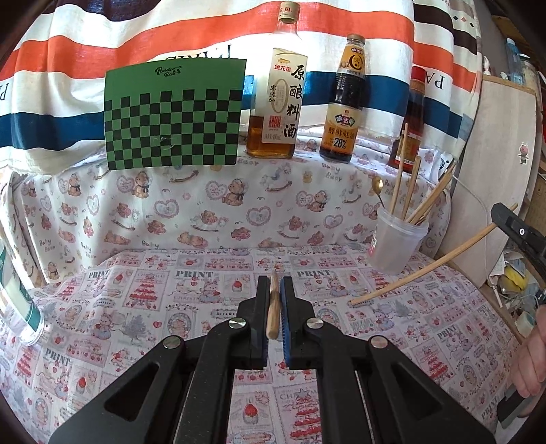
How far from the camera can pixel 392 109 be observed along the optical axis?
0.871 ft

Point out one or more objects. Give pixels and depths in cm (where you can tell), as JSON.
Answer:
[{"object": "cup", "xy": [399, 239], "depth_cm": 28.2}, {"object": "short wooden stick", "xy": [273, 314]}, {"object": "patterned cloth", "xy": [171, 307], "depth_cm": 22.0}]

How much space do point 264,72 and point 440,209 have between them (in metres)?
0.514

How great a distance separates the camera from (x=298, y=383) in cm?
16.1

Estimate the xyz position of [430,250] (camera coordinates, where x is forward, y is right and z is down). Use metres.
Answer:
(0.460, 0.443, 0.063)

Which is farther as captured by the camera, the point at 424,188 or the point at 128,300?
the point at 424,188

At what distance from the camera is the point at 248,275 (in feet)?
0.959

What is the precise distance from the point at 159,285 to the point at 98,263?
15.4 centimetres

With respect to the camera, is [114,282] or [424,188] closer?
[114,282]

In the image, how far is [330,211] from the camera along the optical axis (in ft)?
1.117

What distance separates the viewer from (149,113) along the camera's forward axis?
0.599ft

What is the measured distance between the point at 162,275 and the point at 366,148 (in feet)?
1.566

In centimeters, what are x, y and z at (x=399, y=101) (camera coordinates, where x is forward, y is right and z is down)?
(25.6, 21.4, -21.2)

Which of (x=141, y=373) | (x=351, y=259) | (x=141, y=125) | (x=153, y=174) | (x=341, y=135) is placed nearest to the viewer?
(x=141, y=373)

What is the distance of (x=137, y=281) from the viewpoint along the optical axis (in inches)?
9.55

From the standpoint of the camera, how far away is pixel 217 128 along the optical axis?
216 millimetres

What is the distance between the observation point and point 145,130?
19.3 centimetres

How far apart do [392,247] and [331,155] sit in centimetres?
18.6
